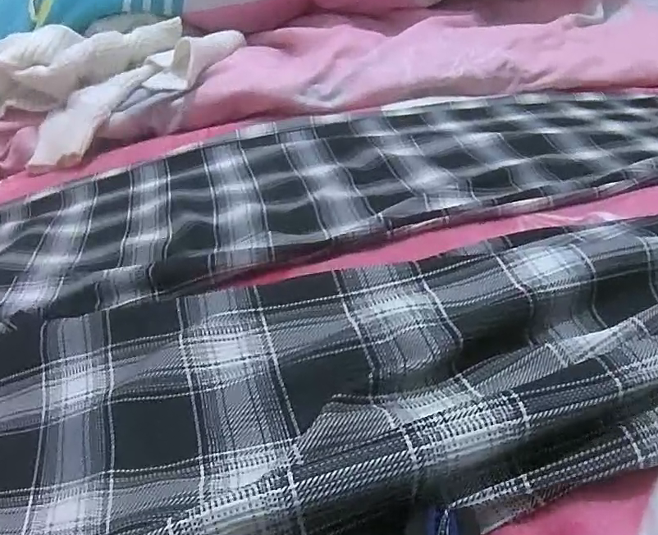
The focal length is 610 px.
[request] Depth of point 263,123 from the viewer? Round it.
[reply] 57 centimetres
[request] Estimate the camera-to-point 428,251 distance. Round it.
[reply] 30 centimetres
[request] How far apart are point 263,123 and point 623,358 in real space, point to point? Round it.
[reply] 45 centimetres
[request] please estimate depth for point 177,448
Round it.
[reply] 19 centimetres
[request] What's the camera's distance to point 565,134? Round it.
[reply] 45 centimetres
